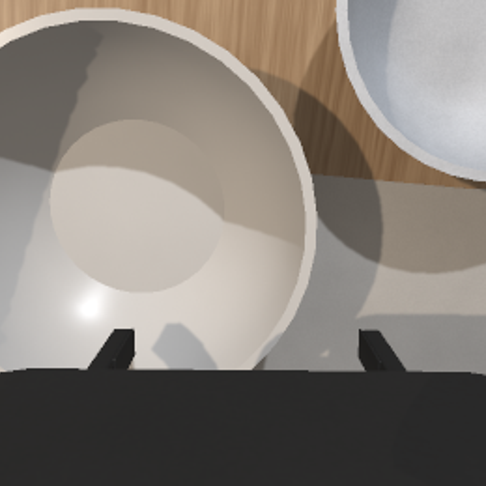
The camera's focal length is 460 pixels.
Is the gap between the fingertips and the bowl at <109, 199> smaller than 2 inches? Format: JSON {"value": false}
